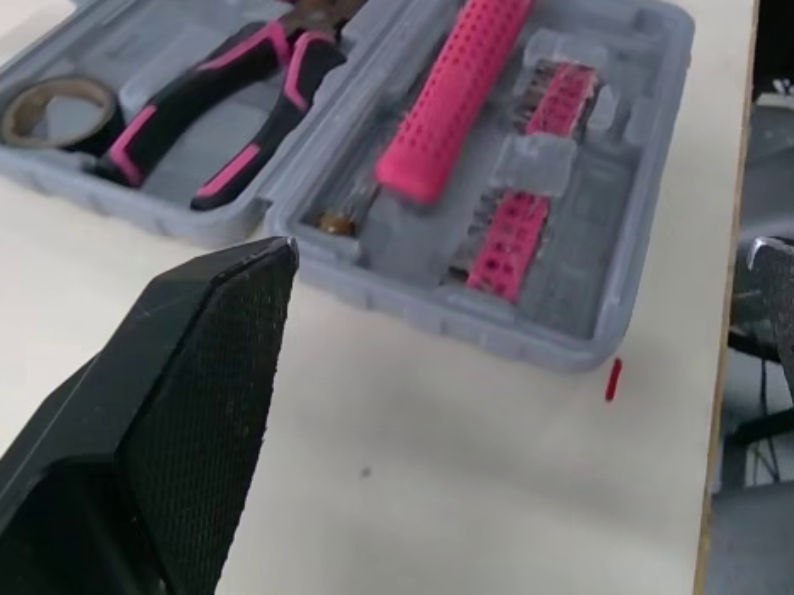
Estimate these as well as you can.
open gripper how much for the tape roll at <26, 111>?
Approximately 4.1 centimetres.
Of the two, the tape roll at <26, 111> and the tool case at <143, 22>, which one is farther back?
The tool case.
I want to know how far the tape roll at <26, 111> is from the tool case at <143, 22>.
Approximately 6.6 centimetres.
